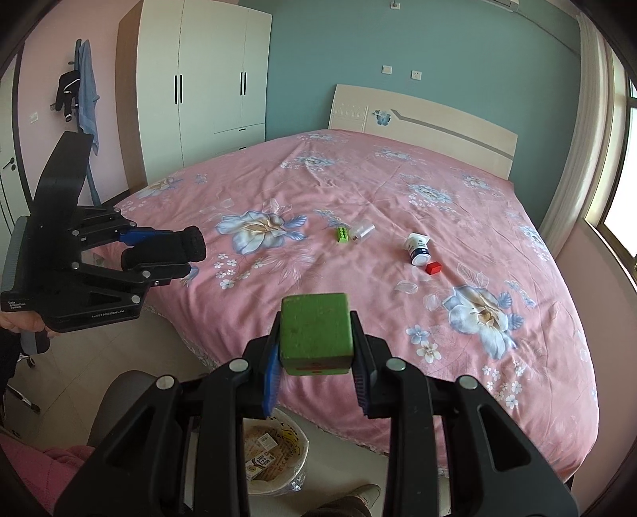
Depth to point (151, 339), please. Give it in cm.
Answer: 87.9
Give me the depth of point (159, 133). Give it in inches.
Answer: 58.8
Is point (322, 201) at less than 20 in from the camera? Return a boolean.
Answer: false
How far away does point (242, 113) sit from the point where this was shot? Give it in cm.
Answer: 220.2
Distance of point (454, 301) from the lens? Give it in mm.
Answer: 473
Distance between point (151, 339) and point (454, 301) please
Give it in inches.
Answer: 45.6
